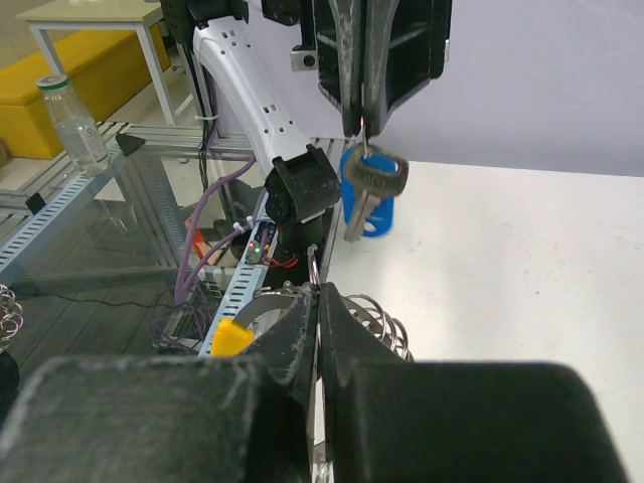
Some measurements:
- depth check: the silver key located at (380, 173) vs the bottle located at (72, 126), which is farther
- The bottle.
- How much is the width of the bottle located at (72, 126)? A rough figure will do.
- 6 cm.
